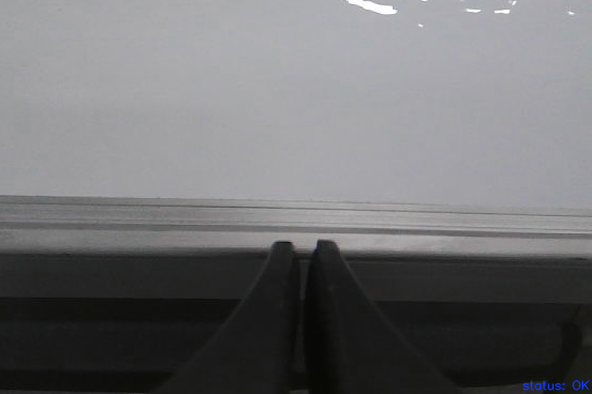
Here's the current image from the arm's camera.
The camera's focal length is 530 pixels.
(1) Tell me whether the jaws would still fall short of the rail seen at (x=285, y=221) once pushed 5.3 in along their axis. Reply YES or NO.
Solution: NO
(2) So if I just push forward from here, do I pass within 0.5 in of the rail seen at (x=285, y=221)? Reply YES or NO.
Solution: NO
